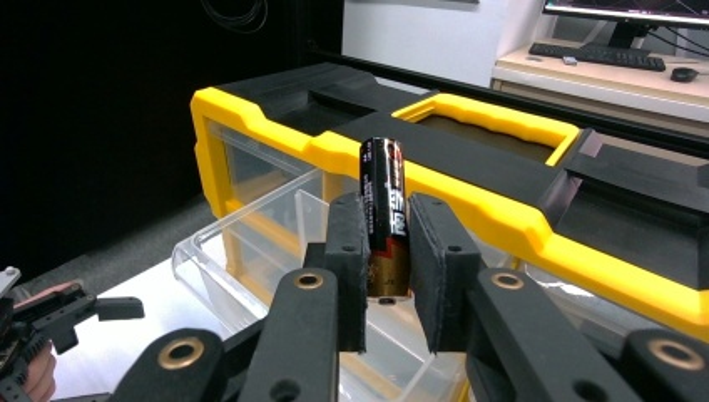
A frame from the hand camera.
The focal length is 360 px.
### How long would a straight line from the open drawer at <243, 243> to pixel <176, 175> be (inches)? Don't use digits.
fifty-one inches

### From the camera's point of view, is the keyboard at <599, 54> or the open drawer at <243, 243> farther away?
the keyboard

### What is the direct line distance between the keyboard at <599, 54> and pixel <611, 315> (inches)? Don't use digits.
sixty inches

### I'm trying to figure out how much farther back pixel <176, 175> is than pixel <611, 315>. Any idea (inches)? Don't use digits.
forty-seven inches

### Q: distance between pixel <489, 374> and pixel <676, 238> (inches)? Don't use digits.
six inches

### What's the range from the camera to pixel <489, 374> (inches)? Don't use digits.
three inches

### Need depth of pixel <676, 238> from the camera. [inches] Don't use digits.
six inches

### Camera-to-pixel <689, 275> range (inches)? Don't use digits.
five inches

